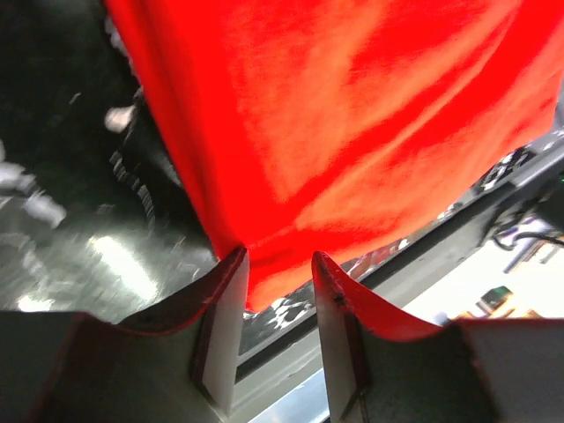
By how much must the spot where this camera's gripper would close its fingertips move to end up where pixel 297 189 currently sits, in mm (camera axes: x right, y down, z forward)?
(8, -30, -12)

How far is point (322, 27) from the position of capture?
0.101 meters

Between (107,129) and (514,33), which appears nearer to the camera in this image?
(107,129)

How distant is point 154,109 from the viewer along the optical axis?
0.300ft

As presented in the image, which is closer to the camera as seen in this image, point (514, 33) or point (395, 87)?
point (395, 87)

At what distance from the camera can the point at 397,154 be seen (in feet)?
0.526

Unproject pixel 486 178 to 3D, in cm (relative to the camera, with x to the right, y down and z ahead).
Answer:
(17.2, -3.1, 28.8)

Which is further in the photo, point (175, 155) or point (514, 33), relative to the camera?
point (514, 33)

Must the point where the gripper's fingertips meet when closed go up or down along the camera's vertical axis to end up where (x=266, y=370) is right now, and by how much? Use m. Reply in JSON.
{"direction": "down", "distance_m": 0.112}

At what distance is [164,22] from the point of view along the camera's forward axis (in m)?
0.077

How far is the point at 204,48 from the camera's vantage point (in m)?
0.085

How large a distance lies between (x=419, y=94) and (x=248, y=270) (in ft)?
0.340

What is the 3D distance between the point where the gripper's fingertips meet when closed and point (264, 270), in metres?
0.012

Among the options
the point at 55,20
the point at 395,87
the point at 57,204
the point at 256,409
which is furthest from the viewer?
the point at 256,409

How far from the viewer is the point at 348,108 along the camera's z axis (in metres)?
0.127

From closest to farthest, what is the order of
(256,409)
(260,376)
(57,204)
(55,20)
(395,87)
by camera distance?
(55,20) → (57,204) → (395,87) → (260,376) → (256,409)

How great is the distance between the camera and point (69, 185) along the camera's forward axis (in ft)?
0.306

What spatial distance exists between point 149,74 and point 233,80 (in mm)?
22

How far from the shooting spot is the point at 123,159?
97mm

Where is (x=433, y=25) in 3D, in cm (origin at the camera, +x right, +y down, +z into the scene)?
(5.5, -7.0, 12.5)

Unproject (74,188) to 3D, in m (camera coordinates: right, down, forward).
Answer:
(-0.058, -0.007, 0.094)

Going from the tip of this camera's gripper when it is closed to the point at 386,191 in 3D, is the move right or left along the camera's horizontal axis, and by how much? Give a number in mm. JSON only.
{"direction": "right", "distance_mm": 53}

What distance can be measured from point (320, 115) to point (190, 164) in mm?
49

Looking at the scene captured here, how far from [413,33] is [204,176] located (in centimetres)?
9.1

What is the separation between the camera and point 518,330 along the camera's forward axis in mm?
34

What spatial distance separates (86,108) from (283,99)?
0.056 metres

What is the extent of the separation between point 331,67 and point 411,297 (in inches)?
14.02
